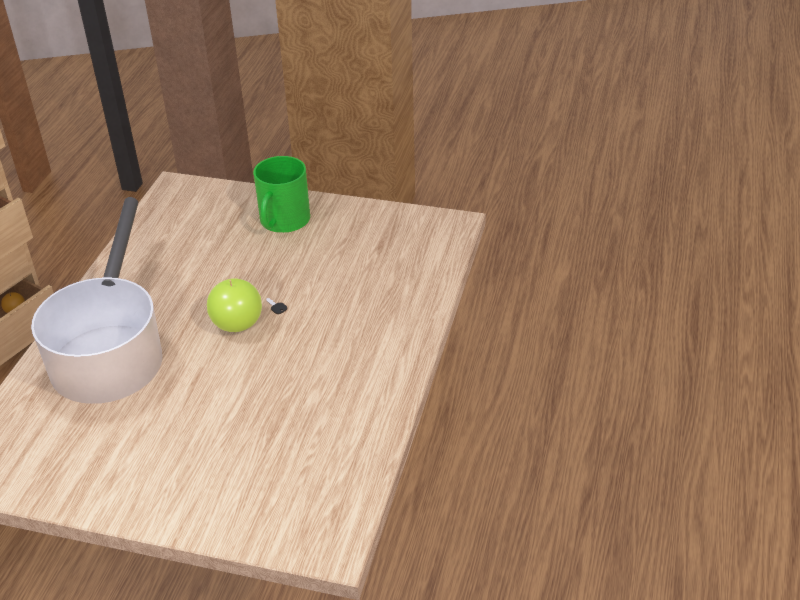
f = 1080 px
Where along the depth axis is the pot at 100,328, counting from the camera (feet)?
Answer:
Around 5.4 ft.
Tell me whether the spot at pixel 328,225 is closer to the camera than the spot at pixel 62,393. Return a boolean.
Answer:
False
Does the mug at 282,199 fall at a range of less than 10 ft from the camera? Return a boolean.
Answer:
True
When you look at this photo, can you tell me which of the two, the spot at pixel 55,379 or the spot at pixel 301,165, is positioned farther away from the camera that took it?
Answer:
The spot at pixel 301,165.
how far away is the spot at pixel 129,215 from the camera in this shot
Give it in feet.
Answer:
Around 5.5 ft.
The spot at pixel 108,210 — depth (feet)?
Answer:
Around 11.4 ft.
